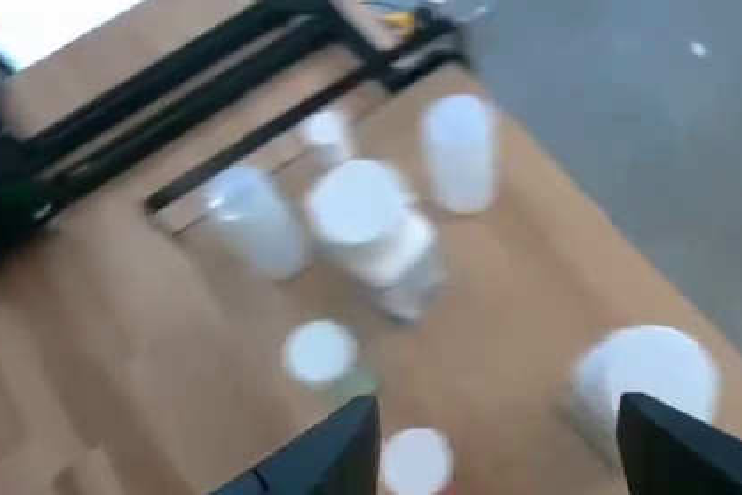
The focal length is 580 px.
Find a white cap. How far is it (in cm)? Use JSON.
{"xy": [416, 462], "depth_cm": 21.5}
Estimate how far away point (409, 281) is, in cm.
25.7
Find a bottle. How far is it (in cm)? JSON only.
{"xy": [251, 212], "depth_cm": 26.4}
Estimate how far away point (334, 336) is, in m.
0.235
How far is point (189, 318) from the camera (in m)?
0.472
